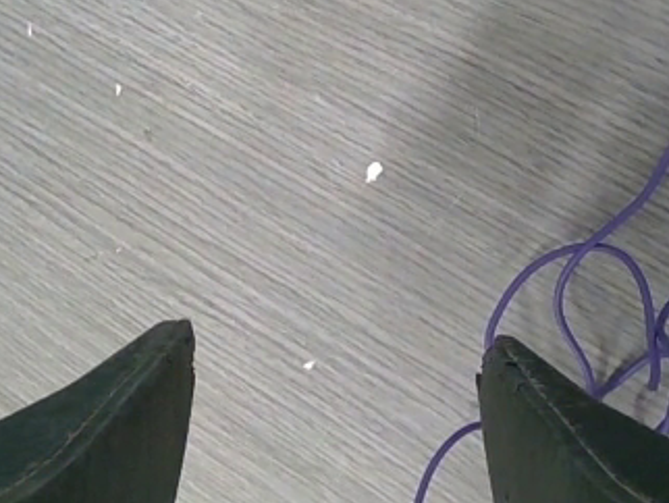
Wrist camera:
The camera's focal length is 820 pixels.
Q: Give the depth of the spot at (x=462, y=50) relative to the camera.
Options: 0.182 metres | 0.371 metres | 0.757 metres
A: 0.182 metres
Q: So which is further, the spot at (x=40, y=449) or the spot at (x=248, y=493)?
Options: the spot at (x=40, y=449) | the spot at (x=248, y=493)
A: the spot at (x=248, y=493)
Q: the camera and the spot at (x=196, y=321) more than 0.5 metres apart?
Options: No | Yes
A: No
Q: Along the viewing direction, how far away is the spot at (x=422, y=300)?
Options: 0.208 metres | 0.146 metres
A: 0.208 metres
Q: Of the spot at (x=100, y=412) and the spot at (x=227, y=439), which has the smaller depth?
Options: the spot at (x=227, y=439) | the spot at (x=100, y=412)
A: the spot at (x=100, y=412)
Q: what is distance between the spot at (x=462, y=50) and the spot at (x=196, y=321)
Options: 0.115 metres | 0.165 metres
A: 0.115 metres
